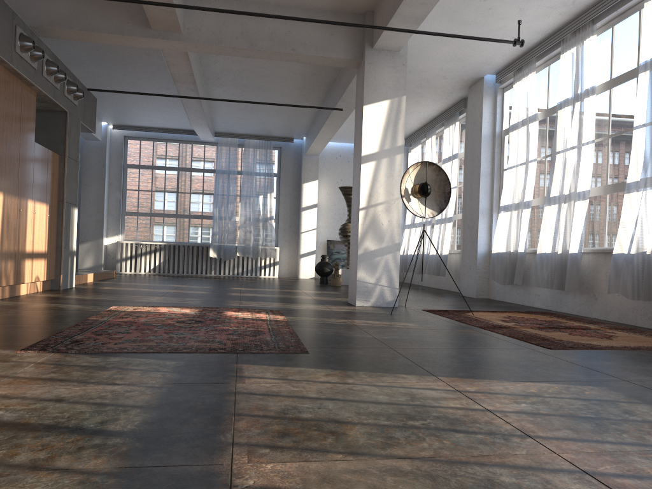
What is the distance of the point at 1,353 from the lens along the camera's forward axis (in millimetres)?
3384

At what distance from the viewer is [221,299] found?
7838mm

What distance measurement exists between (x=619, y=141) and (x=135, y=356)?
20.0 feet

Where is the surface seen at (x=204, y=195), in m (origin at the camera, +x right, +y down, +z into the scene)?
(-4.09, -1.73, 15.79)

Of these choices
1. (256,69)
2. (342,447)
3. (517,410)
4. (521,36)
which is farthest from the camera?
(256,69)

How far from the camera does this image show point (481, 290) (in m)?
10.1

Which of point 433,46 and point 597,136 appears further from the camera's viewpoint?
point 433,46

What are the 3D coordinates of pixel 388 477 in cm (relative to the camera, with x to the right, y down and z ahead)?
(12, 66, 169)

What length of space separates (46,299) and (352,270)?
3899 mm

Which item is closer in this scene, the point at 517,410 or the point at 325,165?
the point at 517,410

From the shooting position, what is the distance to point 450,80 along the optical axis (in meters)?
10.4

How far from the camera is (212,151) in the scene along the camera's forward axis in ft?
51.9

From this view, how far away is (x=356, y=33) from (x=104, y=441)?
22.7 feet

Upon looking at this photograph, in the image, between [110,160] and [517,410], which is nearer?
[517,410]

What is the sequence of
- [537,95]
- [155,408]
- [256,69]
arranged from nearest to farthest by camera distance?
1. [155,408]
2. [537,95]
3. [256,69]

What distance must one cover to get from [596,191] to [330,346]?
190 inches

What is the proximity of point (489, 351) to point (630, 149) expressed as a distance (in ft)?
13.0

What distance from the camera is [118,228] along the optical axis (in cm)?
1541

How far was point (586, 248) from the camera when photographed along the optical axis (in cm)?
746

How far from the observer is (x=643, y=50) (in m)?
6.33

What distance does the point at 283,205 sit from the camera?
16244 millimetres

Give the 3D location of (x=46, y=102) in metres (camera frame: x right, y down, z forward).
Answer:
(-4.35, -2.21, 8.07)

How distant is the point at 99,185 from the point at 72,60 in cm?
551
